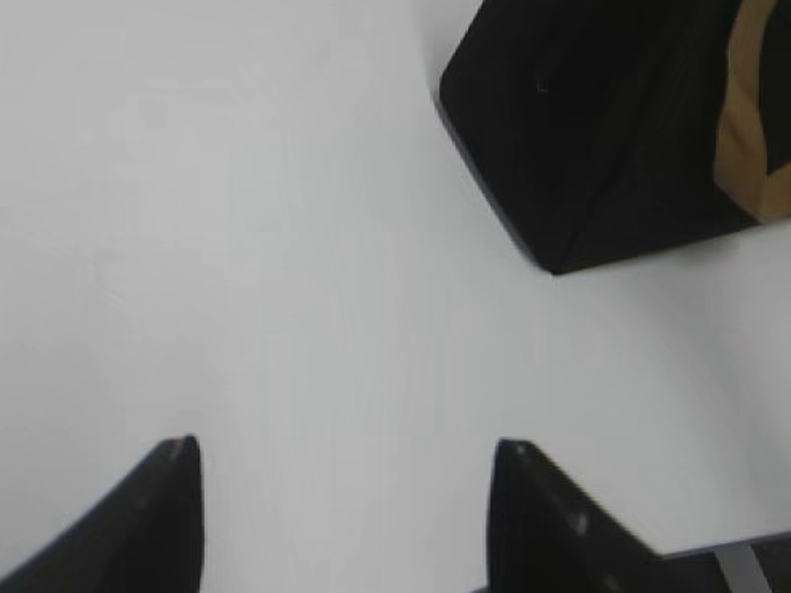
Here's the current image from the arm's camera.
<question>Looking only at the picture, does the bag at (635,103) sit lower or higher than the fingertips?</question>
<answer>Higher</answer>
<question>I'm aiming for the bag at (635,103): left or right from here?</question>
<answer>Right</answer>
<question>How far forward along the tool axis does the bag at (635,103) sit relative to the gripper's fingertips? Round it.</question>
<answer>9 inches</answer>
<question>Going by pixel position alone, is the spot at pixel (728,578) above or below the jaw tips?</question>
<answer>Below</answer>
